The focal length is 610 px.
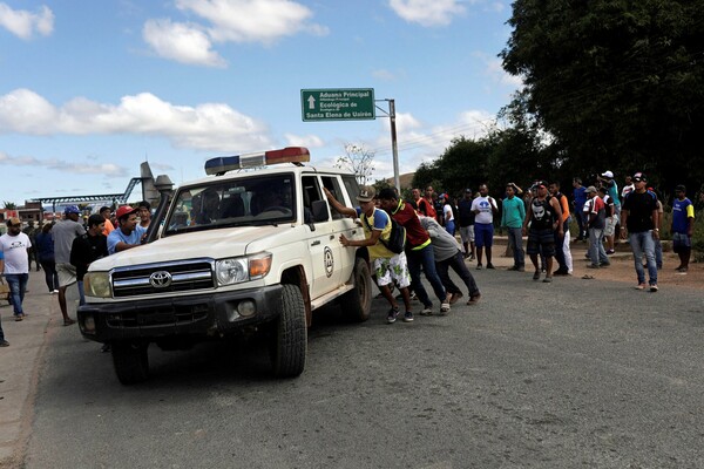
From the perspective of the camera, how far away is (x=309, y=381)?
17.3ft

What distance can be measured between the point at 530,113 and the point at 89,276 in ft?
96.9

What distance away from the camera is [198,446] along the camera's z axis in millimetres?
4012

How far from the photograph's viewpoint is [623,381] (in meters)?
4.78

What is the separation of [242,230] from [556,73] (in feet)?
80.1

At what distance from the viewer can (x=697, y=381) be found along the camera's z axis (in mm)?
4703

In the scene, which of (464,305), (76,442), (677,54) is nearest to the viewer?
(76,442)

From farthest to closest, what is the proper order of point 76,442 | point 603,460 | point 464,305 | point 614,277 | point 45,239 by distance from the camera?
point 45,239, point 614,277, point 464,305, point 76,442, point 603,460

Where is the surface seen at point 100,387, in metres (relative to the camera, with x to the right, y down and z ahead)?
(-2.36, 1.44, 5.69)

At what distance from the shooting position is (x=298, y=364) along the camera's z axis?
207 inches

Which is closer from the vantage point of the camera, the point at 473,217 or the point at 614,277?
the point at 614,277

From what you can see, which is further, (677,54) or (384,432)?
(677,54)

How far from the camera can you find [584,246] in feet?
52.7

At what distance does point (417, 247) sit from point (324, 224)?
176 cm

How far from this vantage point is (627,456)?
3.45 meters

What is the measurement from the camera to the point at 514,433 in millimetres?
3867

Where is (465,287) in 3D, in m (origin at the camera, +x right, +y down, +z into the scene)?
(1.95, 0.92, 10.42)

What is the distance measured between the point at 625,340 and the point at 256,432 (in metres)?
3.95

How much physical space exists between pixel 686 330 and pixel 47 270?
12720 millimetres

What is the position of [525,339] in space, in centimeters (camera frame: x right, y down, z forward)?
(181, 110, 635)

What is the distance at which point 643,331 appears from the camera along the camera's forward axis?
21.4 feet

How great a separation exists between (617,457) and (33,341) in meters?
7.79

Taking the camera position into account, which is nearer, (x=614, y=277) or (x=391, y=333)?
(x=391, y=333)
